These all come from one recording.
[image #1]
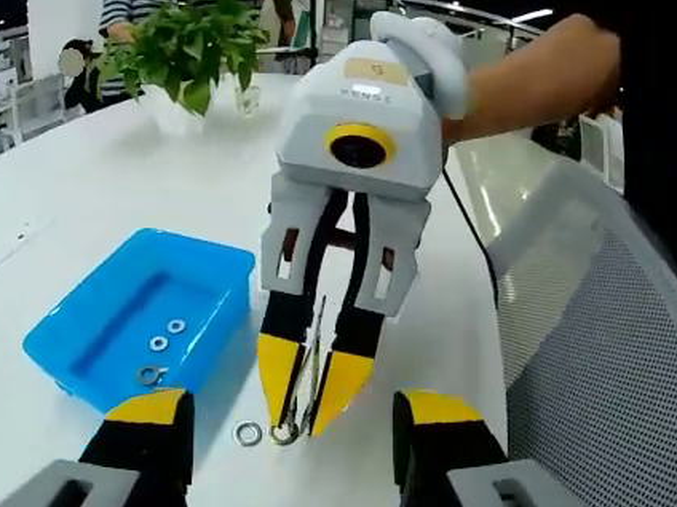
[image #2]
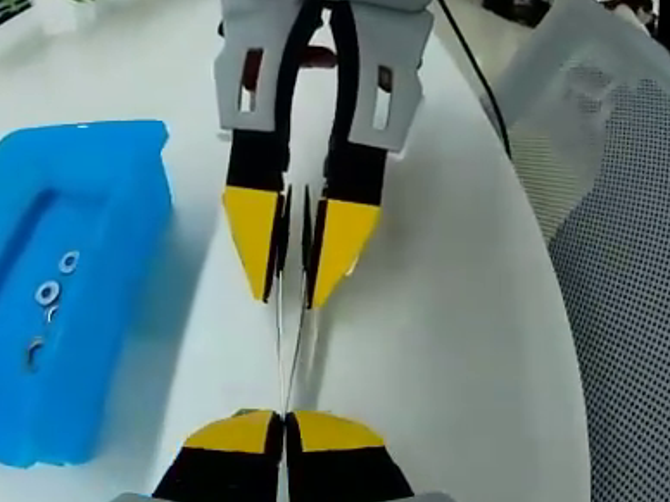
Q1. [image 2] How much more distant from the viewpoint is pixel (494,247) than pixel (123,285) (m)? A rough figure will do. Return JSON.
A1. {"estimate_m": 0.07}

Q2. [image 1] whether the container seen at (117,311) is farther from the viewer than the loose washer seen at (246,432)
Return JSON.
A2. {"estimate": true}

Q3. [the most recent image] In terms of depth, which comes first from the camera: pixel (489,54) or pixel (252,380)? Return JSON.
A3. {"estimate": "pixel (252,380)"}

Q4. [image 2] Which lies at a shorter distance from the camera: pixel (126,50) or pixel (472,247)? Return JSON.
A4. {"estimate": "pixel (472,247)"}

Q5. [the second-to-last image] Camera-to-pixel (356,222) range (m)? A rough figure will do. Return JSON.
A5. {"estimate_m": 0.18}

